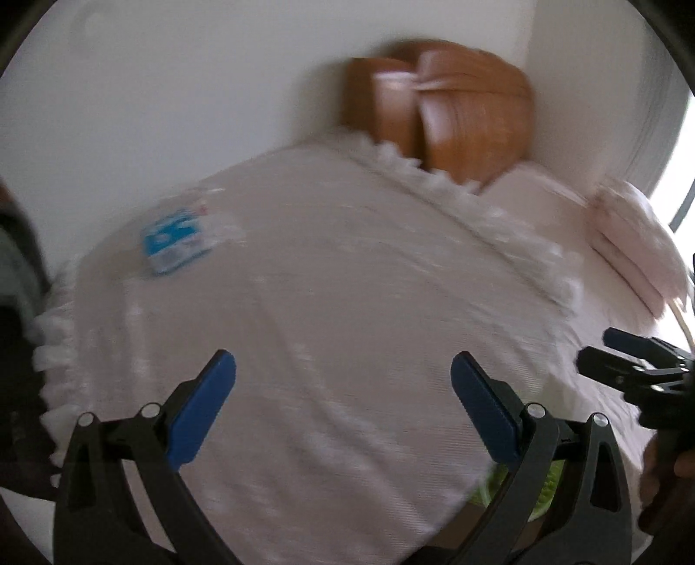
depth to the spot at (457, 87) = 560 mm
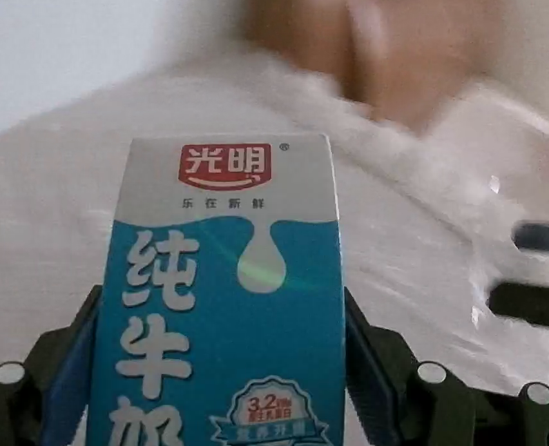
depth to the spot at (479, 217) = 395 mm
